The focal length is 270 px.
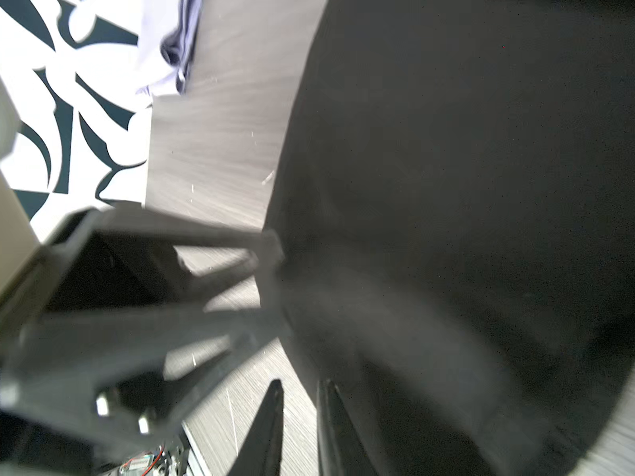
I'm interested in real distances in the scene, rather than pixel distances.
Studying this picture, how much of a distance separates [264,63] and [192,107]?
196 millimetres

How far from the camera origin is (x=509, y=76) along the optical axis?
0.422 ft

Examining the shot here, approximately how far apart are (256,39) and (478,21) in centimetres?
24.7

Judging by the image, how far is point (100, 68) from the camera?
0.528 metres

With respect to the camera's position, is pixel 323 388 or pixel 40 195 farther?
pixel 40 195

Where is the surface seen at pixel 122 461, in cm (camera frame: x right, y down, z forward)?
(-7.3, 7.8, 9.6)

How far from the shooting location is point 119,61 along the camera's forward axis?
54.5 centimetres

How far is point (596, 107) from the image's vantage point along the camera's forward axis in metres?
0.109

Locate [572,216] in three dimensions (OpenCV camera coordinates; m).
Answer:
(0.104, -0.008, 0.113)

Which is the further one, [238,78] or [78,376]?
[238,78]

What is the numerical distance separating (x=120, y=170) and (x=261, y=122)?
0.495 m

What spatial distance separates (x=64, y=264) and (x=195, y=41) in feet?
1.479

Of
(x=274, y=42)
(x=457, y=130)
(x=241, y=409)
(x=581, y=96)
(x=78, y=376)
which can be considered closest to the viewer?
(x=78, y=376)

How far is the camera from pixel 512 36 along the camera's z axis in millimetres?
128

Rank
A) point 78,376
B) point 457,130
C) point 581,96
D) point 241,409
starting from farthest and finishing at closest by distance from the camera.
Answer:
point 241,409 > point 457,130 > point 581,96 > point 78,376

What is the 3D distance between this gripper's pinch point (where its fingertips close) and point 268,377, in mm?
205

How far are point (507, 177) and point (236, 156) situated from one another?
283 millimetres

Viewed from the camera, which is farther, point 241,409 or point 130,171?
point 130,171

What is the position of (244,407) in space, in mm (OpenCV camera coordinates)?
(-85, 185, 308)

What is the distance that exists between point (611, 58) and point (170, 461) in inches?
23.70

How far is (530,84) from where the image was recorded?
12.4cm

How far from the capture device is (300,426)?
24.1 cm

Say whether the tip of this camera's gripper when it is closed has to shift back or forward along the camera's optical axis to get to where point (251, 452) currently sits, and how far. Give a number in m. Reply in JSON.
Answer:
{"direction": "back", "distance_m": 0.032}

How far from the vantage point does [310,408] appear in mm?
231

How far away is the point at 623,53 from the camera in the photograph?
0.338 feet

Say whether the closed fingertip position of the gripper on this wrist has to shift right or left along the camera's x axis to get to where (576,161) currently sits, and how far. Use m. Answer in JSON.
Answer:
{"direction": "right", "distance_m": 0.108}

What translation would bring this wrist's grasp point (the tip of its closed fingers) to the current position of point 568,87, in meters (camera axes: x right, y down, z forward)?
(0.107, -0.109, 0.021)
